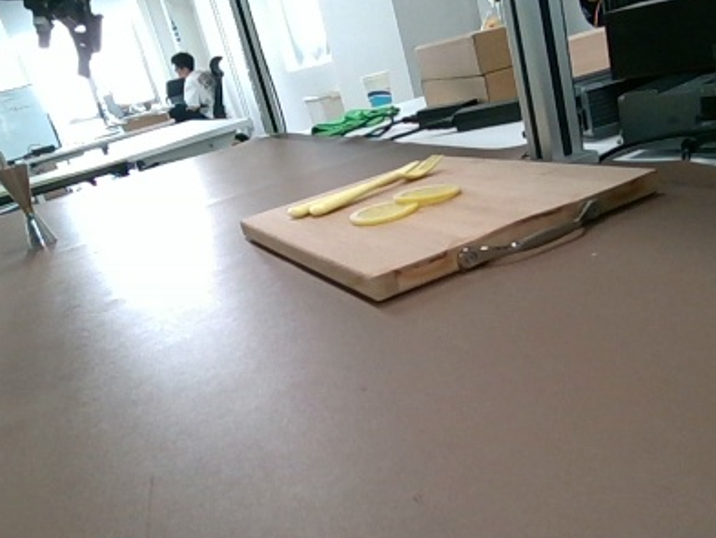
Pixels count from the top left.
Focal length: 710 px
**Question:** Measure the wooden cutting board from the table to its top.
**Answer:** 1.9 centimetres

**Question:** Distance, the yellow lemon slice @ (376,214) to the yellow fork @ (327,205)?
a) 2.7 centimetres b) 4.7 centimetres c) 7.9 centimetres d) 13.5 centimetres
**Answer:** c

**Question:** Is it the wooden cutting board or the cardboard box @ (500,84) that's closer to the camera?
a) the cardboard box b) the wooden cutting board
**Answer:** b

